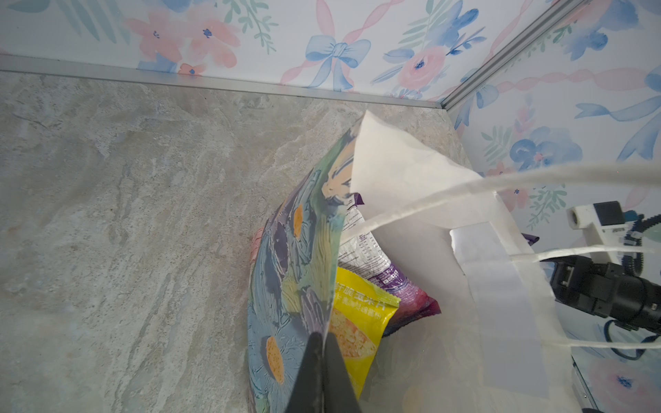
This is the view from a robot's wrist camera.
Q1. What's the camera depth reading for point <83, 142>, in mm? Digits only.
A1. 283

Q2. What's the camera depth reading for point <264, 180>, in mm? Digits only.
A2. 379

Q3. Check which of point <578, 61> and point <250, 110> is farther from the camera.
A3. point <578, 61>

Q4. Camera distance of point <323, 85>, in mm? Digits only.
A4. 528

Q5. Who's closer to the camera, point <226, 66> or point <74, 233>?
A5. point <74, 233>

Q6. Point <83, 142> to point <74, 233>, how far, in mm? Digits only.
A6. 108

